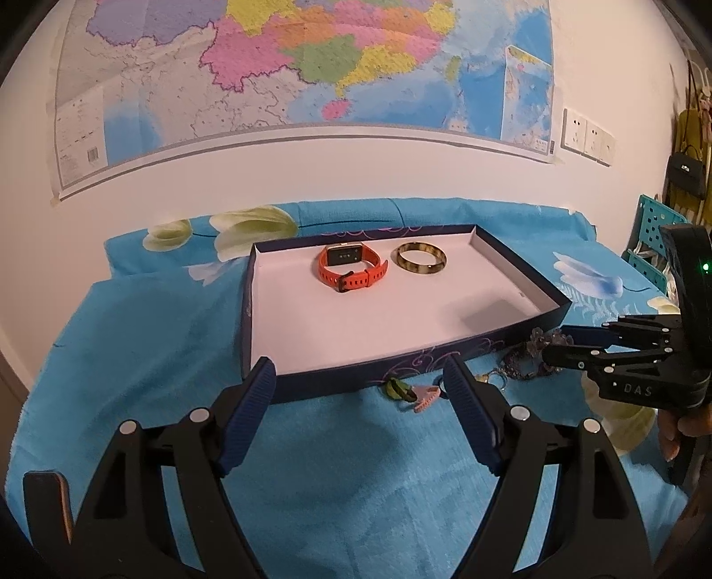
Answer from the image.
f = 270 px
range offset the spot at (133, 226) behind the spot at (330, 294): 51 millimeters
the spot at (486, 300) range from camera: 264 millimeters
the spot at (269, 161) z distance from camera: 328 millimeters
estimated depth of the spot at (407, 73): 289 millimeters
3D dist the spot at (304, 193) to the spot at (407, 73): 231 millimeters
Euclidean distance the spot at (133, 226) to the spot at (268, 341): 329 millimeters
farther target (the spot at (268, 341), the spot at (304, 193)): The spot at (304, 193)
